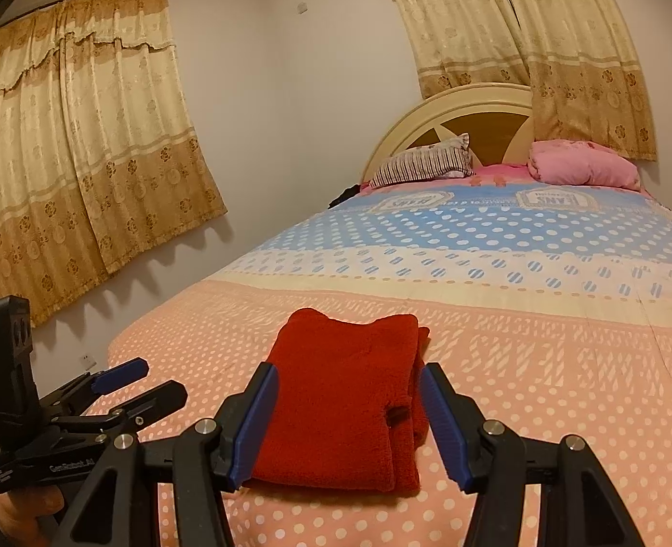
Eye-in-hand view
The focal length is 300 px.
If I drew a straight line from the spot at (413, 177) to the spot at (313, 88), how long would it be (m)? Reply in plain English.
Somewhere around 1.23 m.
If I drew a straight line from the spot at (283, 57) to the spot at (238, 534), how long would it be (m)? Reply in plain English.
Somewhere around 2.89 m.
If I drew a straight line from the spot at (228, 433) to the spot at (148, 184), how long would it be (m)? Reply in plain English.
Somewhere around 1.76 m.
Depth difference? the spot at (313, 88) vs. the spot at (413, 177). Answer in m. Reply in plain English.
It's 0.47 m deeper.
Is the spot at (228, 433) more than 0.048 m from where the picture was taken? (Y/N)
Y.
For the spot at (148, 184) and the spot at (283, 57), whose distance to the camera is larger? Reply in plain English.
The spot at (283, 57).
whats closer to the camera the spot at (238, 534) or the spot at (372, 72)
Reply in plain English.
It looks like the spot at (238, 534) is nearer.
